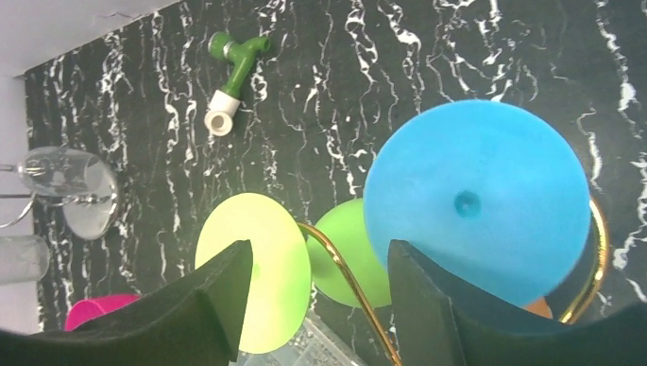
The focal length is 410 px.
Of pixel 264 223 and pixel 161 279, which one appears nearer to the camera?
pixel 264 223

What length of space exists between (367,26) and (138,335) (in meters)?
0.524

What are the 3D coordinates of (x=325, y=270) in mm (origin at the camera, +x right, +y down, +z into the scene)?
(1, 52, 245)

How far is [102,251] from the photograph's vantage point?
0.719 metres

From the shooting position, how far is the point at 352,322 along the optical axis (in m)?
0.515

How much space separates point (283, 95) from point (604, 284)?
0.439m

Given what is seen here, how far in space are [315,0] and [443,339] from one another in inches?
22.00

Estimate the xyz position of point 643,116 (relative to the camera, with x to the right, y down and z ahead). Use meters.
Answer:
(0.314, -0.065, 0.398)

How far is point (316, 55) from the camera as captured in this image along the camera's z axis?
557 millimetres

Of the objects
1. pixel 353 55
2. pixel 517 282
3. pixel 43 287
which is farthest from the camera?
pixel 43 287

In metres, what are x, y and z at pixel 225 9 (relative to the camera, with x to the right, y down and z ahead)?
(-0.150, -0.263, 0.629)

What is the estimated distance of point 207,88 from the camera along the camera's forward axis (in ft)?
2.085

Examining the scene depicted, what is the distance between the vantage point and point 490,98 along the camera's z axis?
1.508 feet

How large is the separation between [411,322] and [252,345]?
0.344 feet

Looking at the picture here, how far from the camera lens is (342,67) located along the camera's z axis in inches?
21.24

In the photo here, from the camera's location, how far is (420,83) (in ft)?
1.623

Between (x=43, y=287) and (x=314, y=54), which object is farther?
(x=43, y=287)

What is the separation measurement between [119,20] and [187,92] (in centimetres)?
20.3

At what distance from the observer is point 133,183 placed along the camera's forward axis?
69.3 cm

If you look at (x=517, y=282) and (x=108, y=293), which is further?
(x=108, y=293)

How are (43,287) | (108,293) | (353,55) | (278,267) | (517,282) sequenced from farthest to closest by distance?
(43,287)
(108,293)
(353,55)
(278,267)
(517,282)

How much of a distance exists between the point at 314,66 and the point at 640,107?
369mm

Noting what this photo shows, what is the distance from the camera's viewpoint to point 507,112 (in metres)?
0.139
